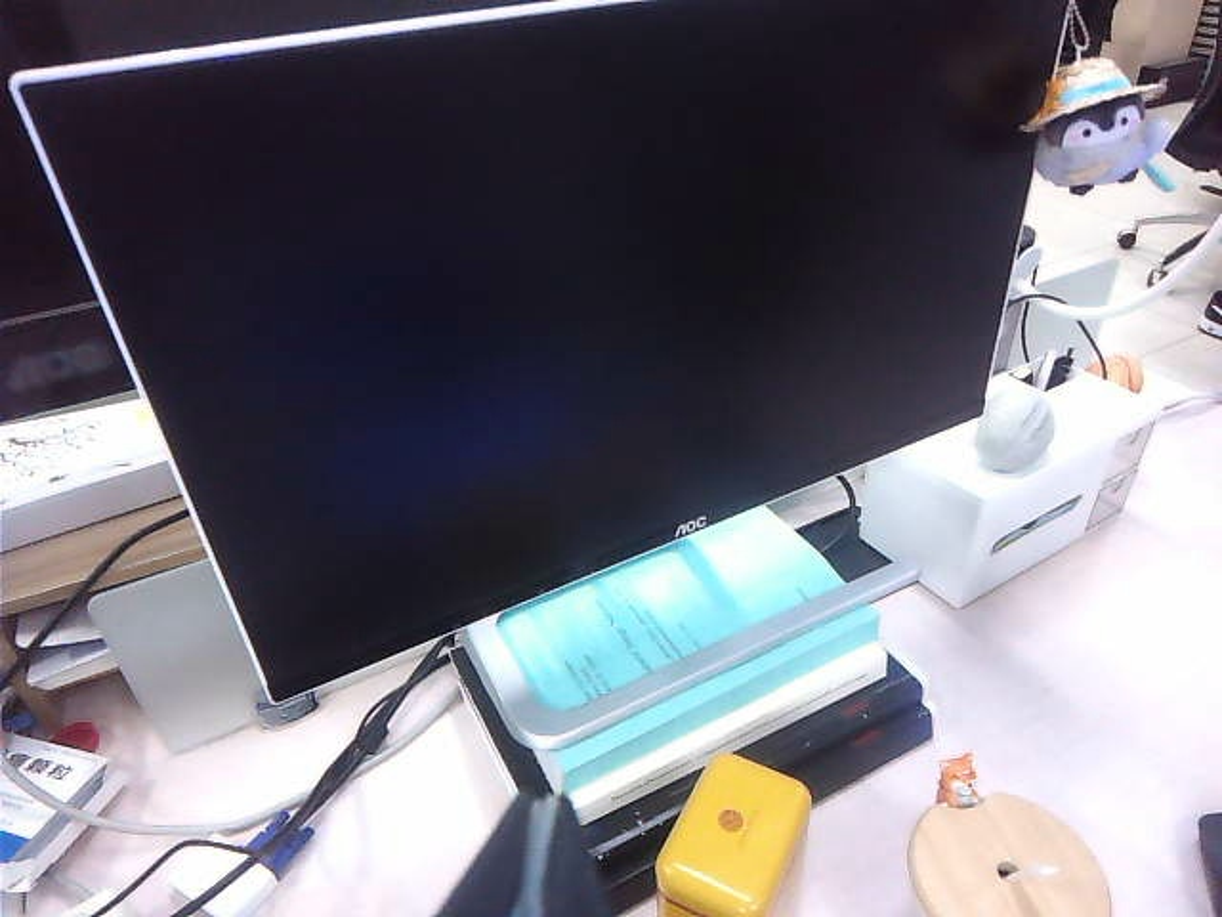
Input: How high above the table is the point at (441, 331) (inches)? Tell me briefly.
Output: Its height is 14.5 inches.
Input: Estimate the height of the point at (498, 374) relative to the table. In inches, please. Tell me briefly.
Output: Its height is 13.3 inches.
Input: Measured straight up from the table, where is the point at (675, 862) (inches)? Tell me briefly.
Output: It's 5.3 inches up.
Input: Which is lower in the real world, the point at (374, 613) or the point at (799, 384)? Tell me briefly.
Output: It's the point at (374, 613).
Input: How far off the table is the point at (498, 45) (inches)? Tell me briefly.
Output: Its height is 19.1 inches.
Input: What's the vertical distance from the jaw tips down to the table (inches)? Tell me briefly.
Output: The tips are 18.4 inches up.
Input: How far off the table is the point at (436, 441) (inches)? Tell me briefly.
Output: It's 12.2 inches up.
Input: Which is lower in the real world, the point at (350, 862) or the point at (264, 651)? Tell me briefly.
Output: It's the point at (350, 862).
